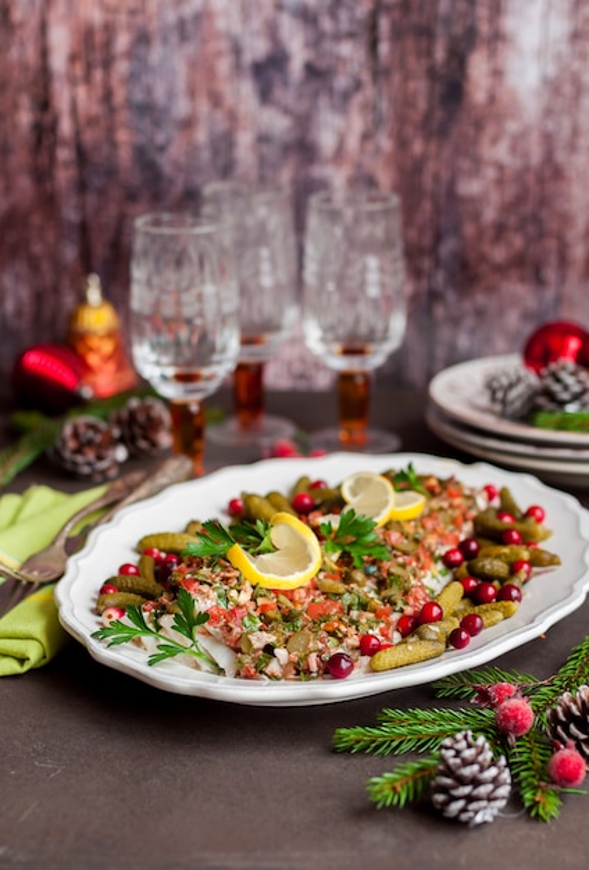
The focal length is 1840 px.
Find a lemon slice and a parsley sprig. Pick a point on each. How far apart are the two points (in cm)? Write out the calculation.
Lemon slice: pixel (284, 557), depth ≈ 89.8 cm
Parsley sprig: pixel (164, 641), depth ≈ 85.9 cm
Gap across the image ≈ 6.6 cm
Depth gap = 89.8 - 85.9 = 3.9 cm
Total distance = √(gap across the image² + depth gap²) = √(6.6² + 3.9²) = 7.7 cm
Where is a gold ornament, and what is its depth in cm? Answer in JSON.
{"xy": [100, 342], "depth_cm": 132.1}
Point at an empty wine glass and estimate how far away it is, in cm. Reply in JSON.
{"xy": [259, 303], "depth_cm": 124.8}
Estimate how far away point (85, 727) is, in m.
0.84
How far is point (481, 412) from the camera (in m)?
1.18
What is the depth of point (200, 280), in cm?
112.0
